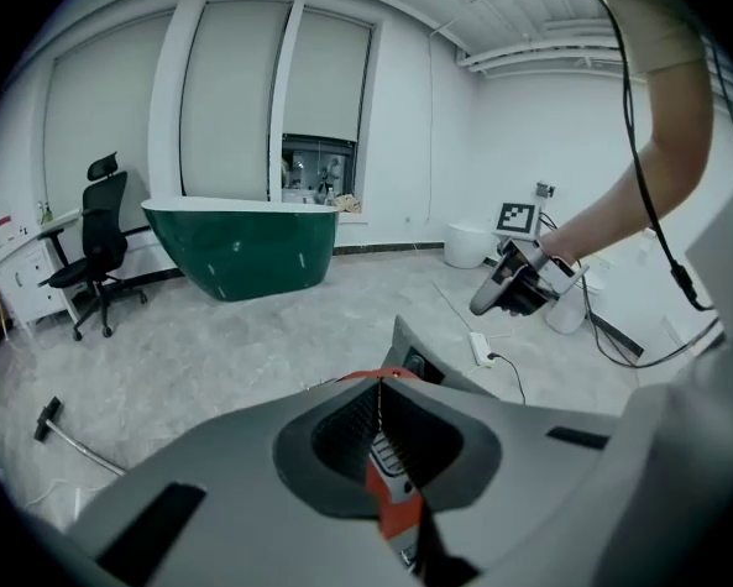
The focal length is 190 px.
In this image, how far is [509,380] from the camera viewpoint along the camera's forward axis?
707mm

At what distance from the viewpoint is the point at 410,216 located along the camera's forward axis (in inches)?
81.07

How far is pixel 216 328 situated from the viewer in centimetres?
85.9

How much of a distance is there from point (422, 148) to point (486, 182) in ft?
2.962

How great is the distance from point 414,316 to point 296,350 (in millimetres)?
690

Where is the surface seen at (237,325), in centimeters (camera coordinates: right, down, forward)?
(-69.5, 17.6, 90.1)

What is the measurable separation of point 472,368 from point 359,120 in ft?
7.401

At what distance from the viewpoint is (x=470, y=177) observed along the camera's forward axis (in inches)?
77.78

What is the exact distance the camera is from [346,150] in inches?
63.04

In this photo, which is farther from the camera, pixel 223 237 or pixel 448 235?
pixel 448 235

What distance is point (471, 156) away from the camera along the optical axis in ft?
6.120

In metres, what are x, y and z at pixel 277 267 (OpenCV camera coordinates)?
(-0.538, -0.155, 1.069)

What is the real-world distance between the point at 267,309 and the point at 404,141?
1.989 meters

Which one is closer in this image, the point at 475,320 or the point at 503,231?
the point at 503,231

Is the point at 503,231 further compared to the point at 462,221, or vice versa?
the point at 462,221

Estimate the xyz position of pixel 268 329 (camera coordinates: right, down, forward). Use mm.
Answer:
(-509, 188, 911)

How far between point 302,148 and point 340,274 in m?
1.247

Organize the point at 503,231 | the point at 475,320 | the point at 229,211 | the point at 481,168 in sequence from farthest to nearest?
the point at 481,168, the point at 475,320, the point at 229,211, the point at 503,231

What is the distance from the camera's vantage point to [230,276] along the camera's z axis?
95.0cm

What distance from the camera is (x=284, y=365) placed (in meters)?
0.743

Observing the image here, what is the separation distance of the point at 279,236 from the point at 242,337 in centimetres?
56.7

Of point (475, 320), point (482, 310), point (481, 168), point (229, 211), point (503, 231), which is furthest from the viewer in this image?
point (481, 168)

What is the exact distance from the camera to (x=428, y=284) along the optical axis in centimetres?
148.6
